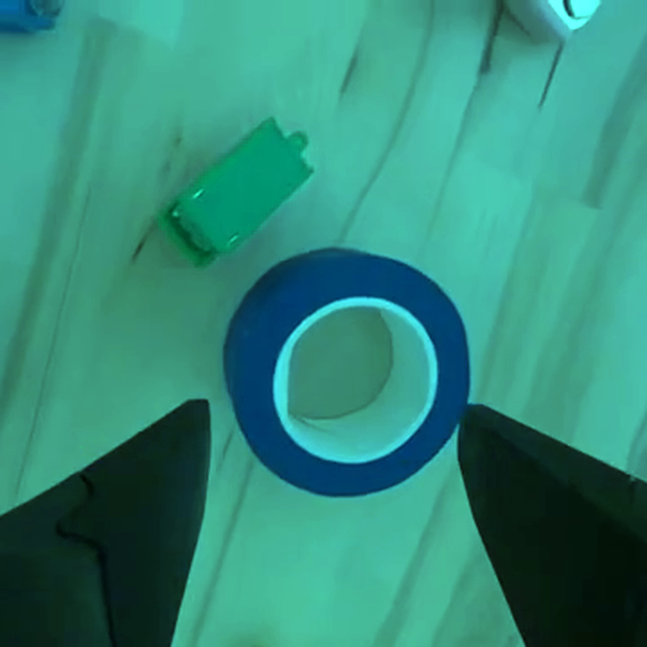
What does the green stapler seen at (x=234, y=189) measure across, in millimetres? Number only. 17
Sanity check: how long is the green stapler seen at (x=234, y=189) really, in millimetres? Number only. 40
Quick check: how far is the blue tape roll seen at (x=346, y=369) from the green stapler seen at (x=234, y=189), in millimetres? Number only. 62
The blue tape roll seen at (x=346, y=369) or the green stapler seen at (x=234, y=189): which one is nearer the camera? green stapler
